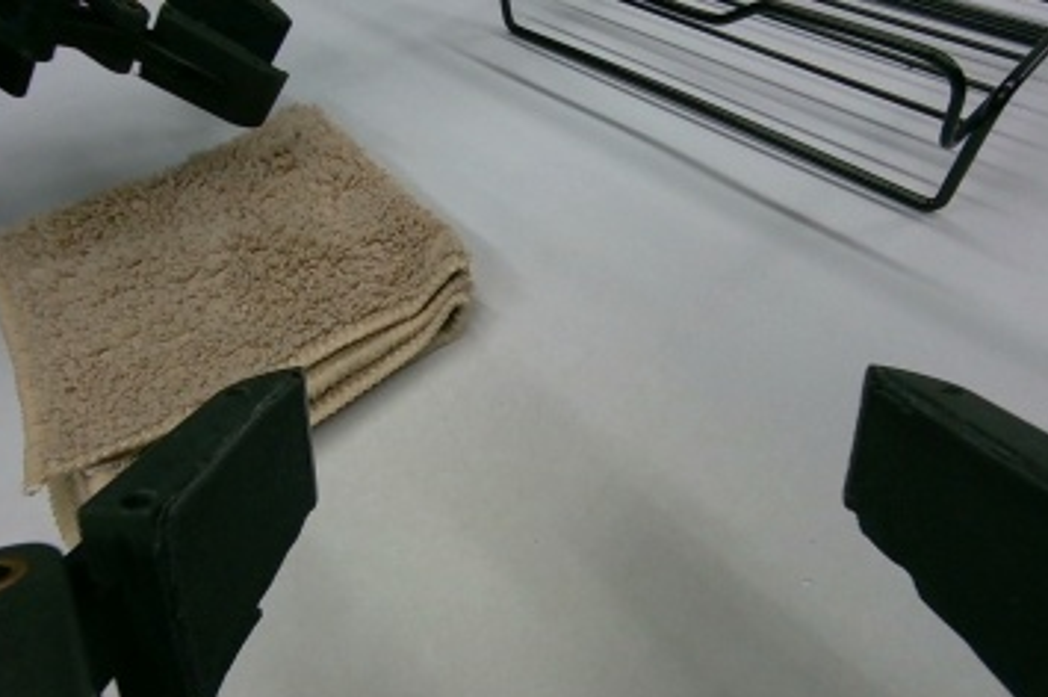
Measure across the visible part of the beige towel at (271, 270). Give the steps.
Real size ≈ 12.6 cm
Endpoints: (21, 395), (413, 201)
Size in the image = sqrt((413 - 21)^2 + (395 - 201)^2) = 437 px
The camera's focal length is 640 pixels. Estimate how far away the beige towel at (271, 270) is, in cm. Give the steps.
Depth = focal length * real size / size in the image = 640 * 12.6 / 437 = 18.5 cm
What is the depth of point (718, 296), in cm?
19.3
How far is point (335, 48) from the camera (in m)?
0.306
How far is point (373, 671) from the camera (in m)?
0.143
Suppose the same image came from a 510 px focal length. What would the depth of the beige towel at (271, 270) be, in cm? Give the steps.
Depth = focal length * real size / size in the image = 510 * 12.6 / 437 = 14.7 cm
